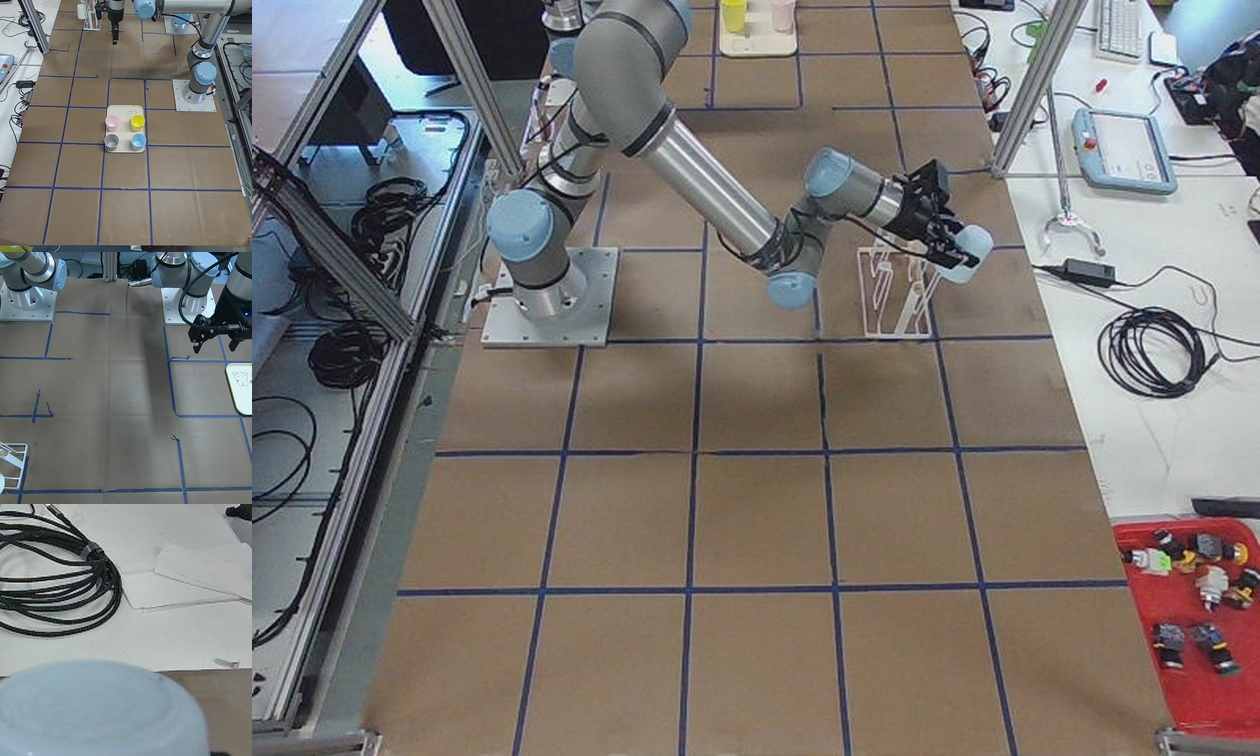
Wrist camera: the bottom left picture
Input: depth of the point at (19, 714)
Use a full sentence.
Output: In camera coordinates, the point at (19, 714) has a depth of 13.3 centimeters.
Input: How far is it from the pale blue cup located at (88, 753) over to the point at (10, 550)? Use a full sentence.
Output: The actual distance between the pale blue cup located at (88, 753) and the point at (10, 550) is close to 61.2 centimeters.
Input: From the camera's point of view, is the point at (10, 550) or the pale blue cup located at (88, 753) farther away? Use a full sentence.
Output: Between the pale blue cup located at (88, 753) and the point at (10, 550), the greater distance from the camera belongs to the point at (10, 550).
